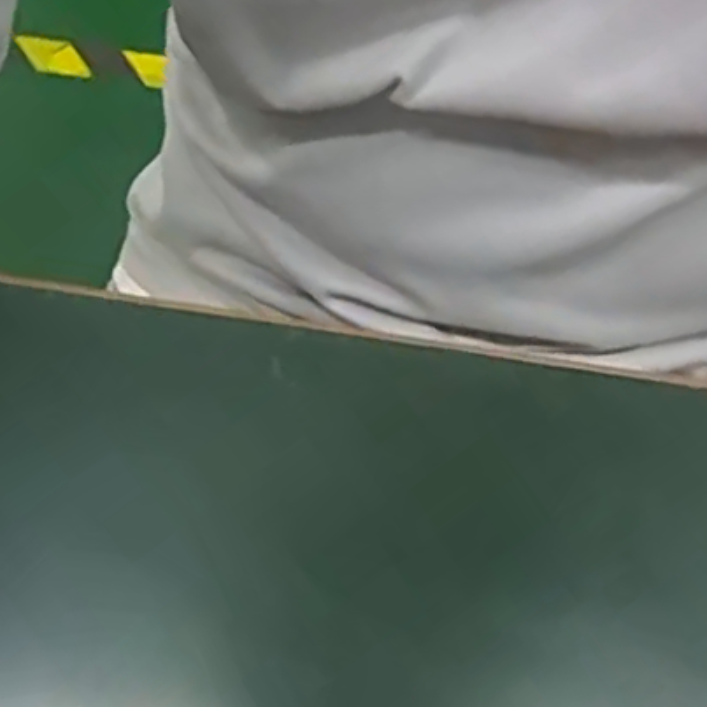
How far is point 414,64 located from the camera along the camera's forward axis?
309mm

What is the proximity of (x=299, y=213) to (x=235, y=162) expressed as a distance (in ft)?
0.119

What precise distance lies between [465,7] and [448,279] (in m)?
0.103

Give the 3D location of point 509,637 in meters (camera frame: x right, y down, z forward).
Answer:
(0.077, 0.140, 0.488)

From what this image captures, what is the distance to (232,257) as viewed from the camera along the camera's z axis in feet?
1.425

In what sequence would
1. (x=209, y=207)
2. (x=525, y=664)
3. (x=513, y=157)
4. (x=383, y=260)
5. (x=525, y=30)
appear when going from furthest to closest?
1. (x=525, y=664)
2. (x=209, y=207)
3. (x=383, y=260)
4. (x=513, y=157)
5. (x=525, y=30)

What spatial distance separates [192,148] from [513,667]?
0.286 meters

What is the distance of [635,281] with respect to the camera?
35.6 cm

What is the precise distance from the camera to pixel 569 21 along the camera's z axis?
0.289 metres

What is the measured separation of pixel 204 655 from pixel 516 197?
306mm

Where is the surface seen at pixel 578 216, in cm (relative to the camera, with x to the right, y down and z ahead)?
(7.8, -4.8, 34.2)

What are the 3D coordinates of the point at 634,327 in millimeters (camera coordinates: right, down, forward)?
(105, -10, 370)

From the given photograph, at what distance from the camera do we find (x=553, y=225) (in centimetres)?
34.5

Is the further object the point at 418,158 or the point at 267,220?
the point at 267,220

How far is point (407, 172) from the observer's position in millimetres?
348

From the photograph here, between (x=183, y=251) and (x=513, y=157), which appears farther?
(x=183, y=251)

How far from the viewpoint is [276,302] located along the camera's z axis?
0.430m

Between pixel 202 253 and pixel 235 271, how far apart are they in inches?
0.75

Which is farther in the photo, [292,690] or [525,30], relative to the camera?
[292,690]

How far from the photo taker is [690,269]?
356 millimetres

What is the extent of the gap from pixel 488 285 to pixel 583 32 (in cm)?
10.4

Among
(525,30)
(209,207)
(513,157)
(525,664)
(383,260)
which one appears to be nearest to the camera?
(525,30)

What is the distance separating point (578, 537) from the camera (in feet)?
1.650
